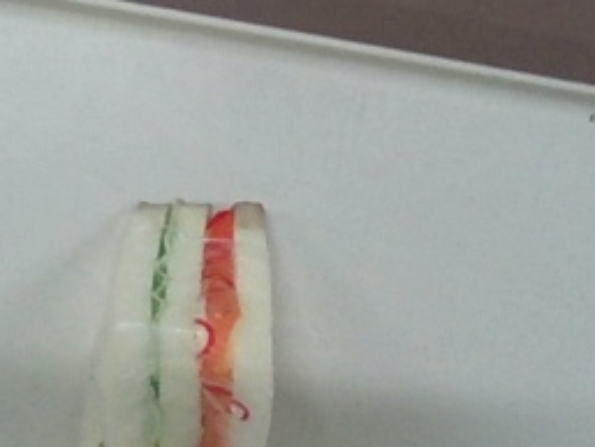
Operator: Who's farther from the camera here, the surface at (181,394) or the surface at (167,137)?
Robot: surface at (167,137)
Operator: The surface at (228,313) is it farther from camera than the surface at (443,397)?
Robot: no
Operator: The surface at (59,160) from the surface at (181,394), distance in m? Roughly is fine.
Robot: 0.10
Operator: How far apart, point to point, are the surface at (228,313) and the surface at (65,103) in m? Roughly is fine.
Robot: 0.10
